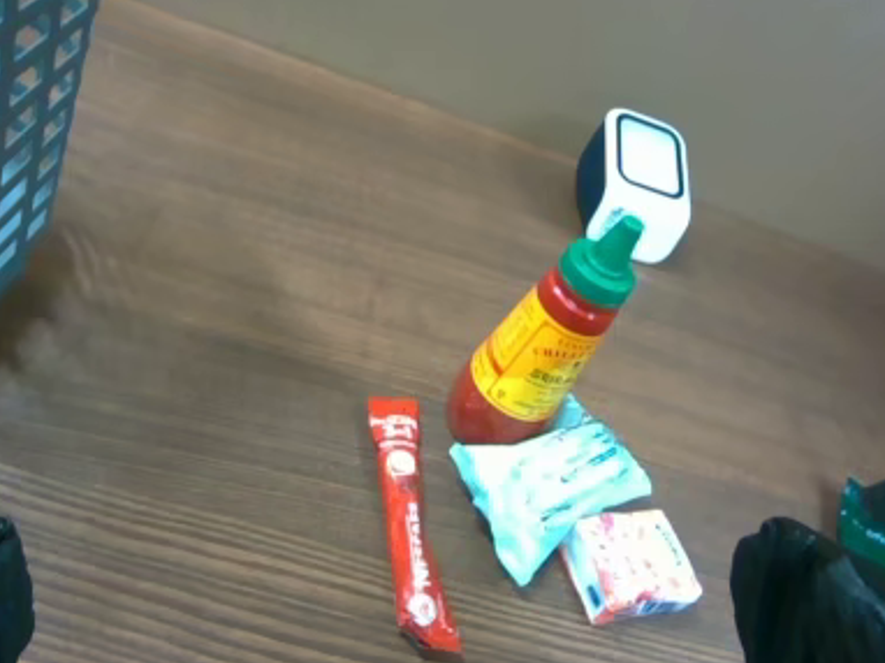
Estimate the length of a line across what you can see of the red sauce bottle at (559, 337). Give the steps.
True size ≈ 5.1 cm
Opposite edges: (515, 308), (590, 358)
Size in the image = √((590 - 515)² + (358 - 308)²) = 90 px
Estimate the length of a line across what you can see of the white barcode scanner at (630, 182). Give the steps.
True size ≈ 11.0 cm
Opposite edges: (582, 159), (689, 210)
Size in the image = √((689 - 582)² + (210 - 159)²) = 119 px
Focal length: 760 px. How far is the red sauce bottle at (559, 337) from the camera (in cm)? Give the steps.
Depth = focal length · true size / size in the image = 760 · 5.1 / 90 = 43.1 cm
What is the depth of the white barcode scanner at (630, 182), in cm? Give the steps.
Depth = focal length · true size / size in the image = 760 · 11.0 / 119 = 70.3 cm
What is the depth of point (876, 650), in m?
0.072
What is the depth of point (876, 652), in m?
0.073
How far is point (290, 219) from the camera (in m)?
0.579
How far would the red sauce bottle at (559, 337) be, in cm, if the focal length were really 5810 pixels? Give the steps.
Depth = focal length · true size / size in the image = 5810 · 5.1 / 90 = 329.2 cm
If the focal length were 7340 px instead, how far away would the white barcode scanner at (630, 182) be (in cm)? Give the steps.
Depth = focal length · true size / size in the image = 7340 · 11.0 / 119 = 678.5 cm
